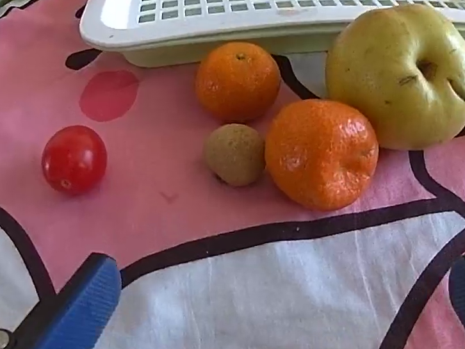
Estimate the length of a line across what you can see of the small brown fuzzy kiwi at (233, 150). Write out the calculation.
True size ≈ 2.6 cm
Endpoints: (233, 124), (233, 186)
Size in pixels = 186 - 124 = 62 px
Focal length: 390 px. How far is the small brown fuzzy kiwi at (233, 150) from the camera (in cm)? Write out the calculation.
Depth = focal length · true size / size in pixels = 390 · 2.6 / 62 = 16.4 cm
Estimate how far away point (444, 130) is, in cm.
15.8
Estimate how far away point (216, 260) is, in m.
0.145
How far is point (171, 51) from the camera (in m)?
0.209
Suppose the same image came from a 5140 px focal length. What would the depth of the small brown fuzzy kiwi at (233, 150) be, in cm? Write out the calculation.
Depth = focal length · true size / size in pixels = 5140 · 2.6 / 62 = 215.5 cm
